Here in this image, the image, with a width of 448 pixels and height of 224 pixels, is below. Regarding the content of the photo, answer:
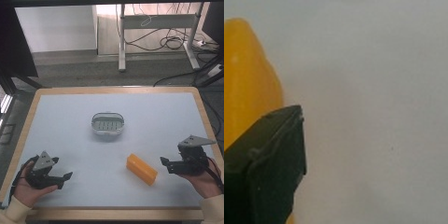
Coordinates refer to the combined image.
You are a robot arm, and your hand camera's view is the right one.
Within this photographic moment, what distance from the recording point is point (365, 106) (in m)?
0.217

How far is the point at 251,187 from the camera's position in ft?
0.229

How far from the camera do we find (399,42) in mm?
238

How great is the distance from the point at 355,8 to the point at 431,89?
3.86 inches

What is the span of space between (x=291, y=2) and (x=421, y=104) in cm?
14.4

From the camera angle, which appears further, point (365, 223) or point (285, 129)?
point (365, 223)

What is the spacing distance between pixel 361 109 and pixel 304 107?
0.038 metres

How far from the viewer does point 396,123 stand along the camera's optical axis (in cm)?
20.7

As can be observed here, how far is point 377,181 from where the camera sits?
0.627 ft

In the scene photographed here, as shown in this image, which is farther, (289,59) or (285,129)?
(289,59)

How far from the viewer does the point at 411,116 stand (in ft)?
0.680

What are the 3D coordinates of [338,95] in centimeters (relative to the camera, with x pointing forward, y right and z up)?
(22.5, 0.3, 1.1)

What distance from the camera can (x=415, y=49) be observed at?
0.233 m

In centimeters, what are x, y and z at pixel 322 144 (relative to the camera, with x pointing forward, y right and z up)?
(20.9, -0.7, -2.1)

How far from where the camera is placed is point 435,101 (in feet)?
0.687

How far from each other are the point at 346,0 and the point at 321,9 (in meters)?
0.022

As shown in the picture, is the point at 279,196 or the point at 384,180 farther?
the point at 384,180
